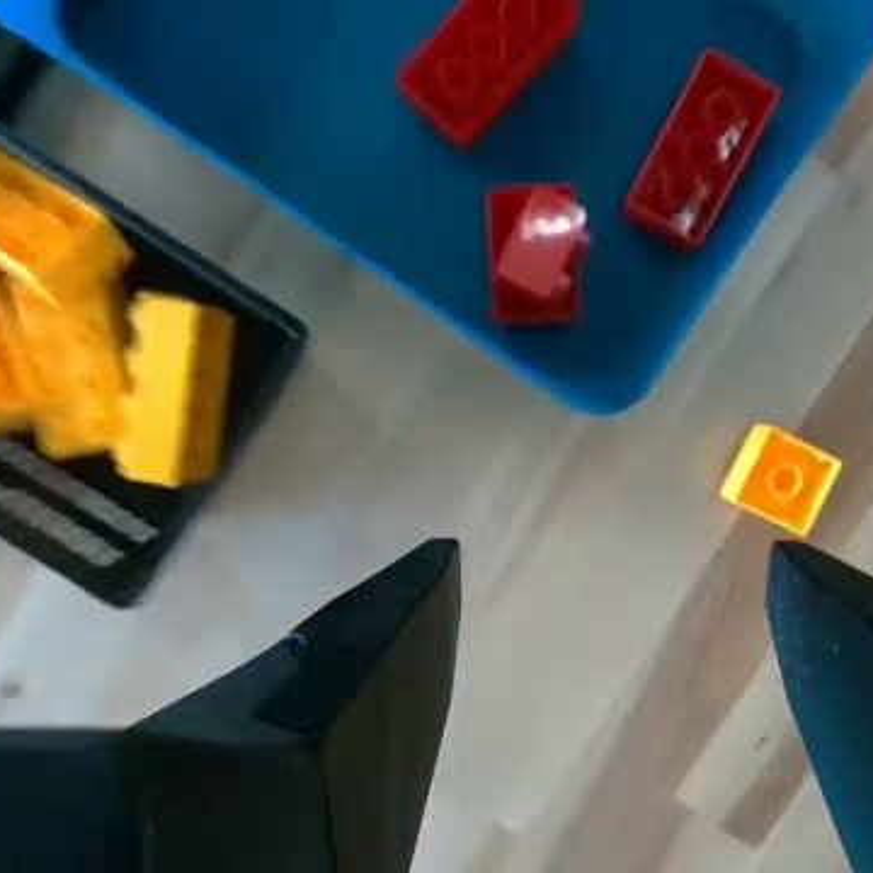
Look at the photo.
Query: Were the black bin near (139,546) exchanged with an item placed at the very middle of the picture, in which direction, left or right, would the item be carried?
Result: left
Query: Trimming one side off the image so that the yellow-orange brick near (782,476) is cut out, which side goes, the left or right?
Result: right
